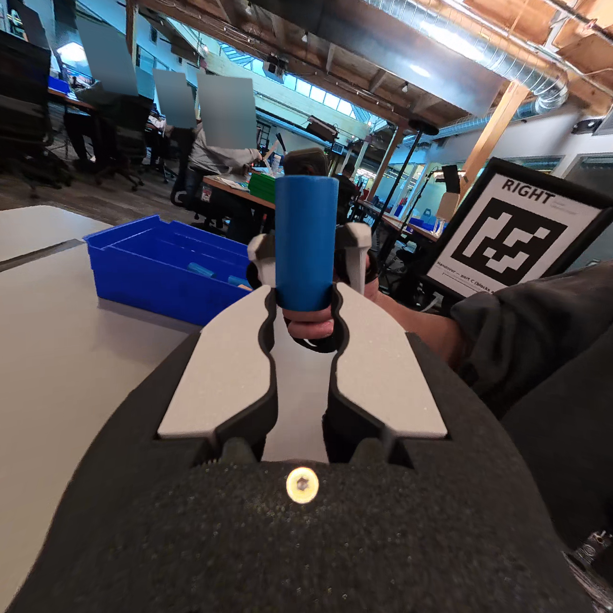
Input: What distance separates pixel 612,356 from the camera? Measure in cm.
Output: Roughly 29.2 cm.
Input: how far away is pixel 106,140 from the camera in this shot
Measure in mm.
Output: Looks like 2861 mm.
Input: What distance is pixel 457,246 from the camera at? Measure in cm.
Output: 63.2 cm.
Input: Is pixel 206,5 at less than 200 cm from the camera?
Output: no
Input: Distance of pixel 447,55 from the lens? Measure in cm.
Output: 319.6 cm from the camera.
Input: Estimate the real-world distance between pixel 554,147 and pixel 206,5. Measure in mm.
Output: That's roughly 6621 mm.
